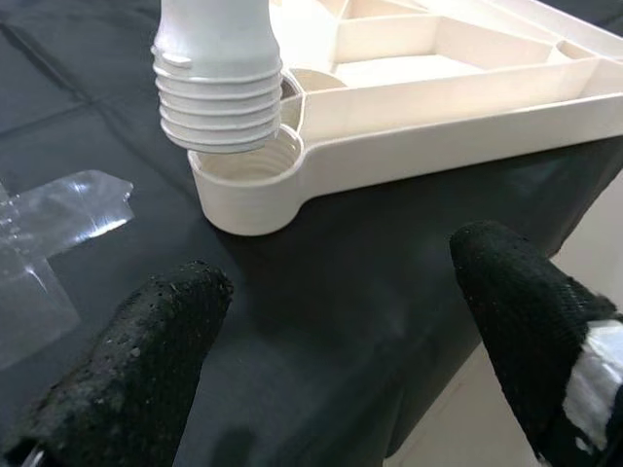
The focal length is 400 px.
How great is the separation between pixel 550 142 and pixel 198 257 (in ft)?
0.898

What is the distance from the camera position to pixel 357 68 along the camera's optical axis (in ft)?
1.207

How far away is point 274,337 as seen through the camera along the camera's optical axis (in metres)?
0.201

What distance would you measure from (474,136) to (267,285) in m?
0.170

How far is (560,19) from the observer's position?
0.353 meters

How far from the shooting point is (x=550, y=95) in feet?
1.075

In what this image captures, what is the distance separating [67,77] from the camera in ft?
1.131

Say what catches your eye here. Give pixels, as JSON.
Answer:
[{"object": "corner socket", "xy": [247, 179]}]

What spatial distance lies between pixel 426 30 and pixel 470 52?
4.7 centimetres

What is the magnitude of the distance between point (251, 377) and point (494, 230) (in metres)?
0.138

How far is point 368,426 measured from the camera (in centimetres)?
18.7

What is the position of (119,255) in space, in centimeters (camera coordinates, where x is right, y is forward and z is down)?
(-10.9, 22.4, 1.1)

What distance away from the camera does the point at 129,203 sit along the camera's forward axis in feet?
0.817

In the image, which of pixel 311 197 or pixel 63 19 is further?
pixel 63 19

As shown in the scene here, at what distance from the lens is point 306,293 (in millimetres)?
219

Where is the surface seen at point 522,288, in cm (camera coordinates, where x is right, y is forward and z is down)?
(3.8, 7.3, 1.0)

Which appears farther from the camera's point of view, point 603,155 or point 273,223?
point 603,155

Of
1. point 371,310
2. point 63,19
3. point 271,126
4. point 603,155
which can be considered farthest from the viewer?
point 63,19
